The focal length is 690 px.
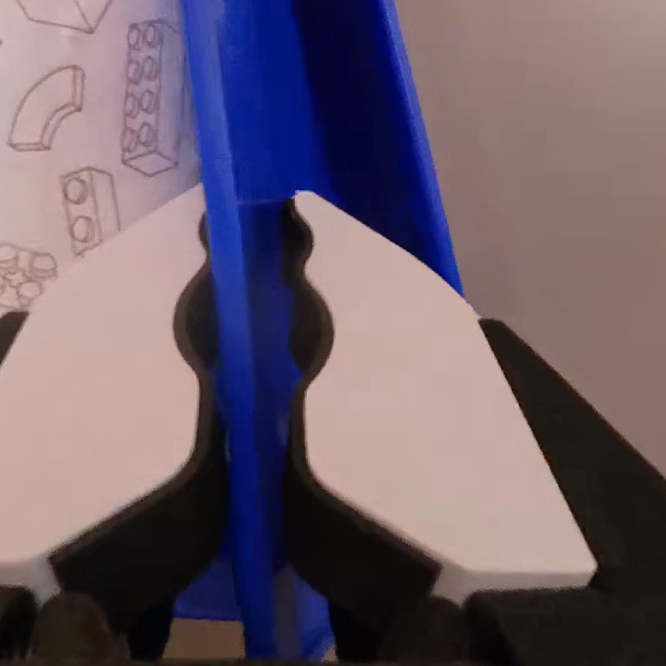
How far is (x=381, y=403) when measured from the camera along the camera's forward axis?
0.273 ft

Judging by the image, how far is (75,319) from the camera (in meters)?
0.090

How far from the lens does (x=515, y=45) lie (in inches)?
10.79

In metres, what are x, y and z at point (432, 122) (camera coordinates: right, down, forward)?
(0.040, -0.090, 0.285)

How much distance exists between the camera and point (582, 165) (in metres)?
0.273

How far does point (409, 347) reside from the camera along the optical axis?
3.62 inches

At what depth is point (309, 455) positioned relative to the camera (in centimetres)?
7.7

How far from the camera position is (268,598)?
11.0 cm

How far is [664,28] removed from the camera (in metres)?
0.262

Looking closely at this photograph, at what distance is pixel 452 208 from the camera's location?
0.286 m
